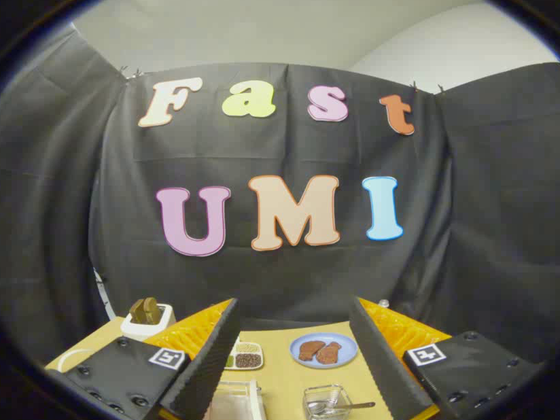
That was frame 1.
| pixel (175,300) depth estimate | 0.786 m. |
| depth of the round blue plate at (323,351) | 0.530 m. |
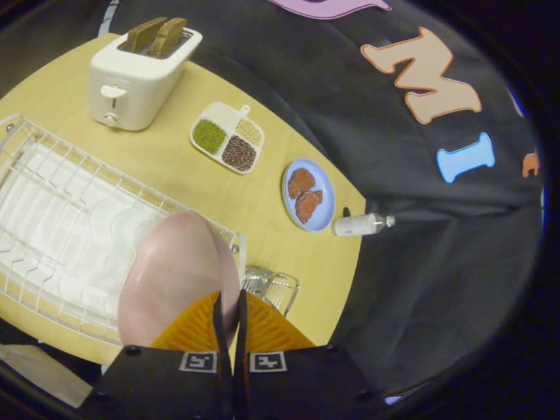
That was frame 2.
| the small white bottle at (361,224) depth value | 0.564 m. |
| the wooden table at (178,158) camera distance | 0.368 m. |
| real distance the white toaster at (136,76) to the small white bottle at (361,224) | 0.609 m. |
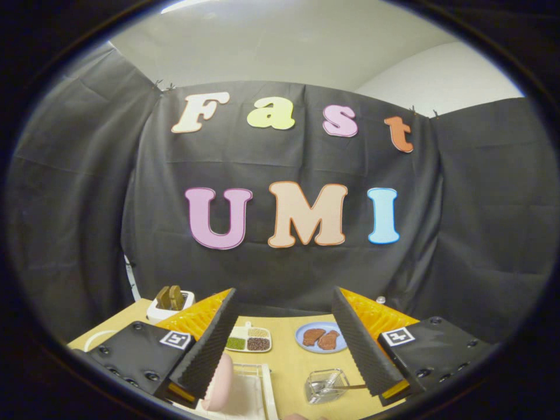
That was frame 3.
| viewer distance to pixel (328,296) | 0.787 m. |
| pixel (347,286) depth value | 0.789 m. |
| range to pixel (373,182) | 0.846 m. |
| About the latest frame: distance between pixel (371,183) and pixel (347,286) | 0.572 m. |
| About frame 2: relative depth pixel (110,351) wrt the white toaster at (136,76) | 0.038 m. |
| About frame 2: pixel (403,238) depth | 0.964 m. |
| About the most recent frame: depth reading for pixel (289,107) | 0.832 m. |
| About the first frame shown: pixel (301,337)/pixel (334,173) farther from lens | Pixel (334,173). |
